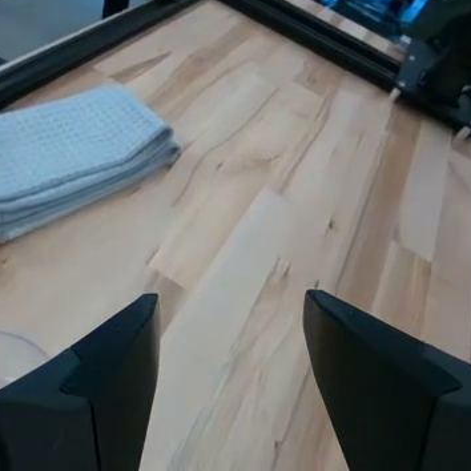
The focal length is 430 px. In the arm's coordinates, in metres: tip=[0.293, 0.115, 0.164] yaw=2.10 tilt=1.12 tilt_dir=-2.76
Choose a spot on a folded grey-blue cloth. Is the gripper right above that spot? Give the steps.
Folded grey-blue cloth: at (44, 155)
Spot straight below the gripper: below the picture
Offset right in the picture: about -0.088 m
Offset up in the picture: about 0.212 m
Picture right, in the arm's axes = (cos(yaw), sin(yaw)) = (cos(2.10), sin(2.10)) = (-0.505, 0.863)
Picture up, in the arm's axes = (-sin(yaw), cos(yaw)) = (-0.863, -0.505)
Move = offset right * picture right + offset up * picture up = -0.088 * (-0.505, 0.863) + 0.212 * (-0.863, -0.505) = (-0.139, -0.183) m
Target = tip + move = (0.293, 0.115) + (-0.139, -0.183) = (0.154, -0.068) m
Distance to move = sqrt((-0.139)^2 + (-0.183)^2) = 0.230 m
Lined up (within 0.02 m)? 0.230 >= 0.02, so no
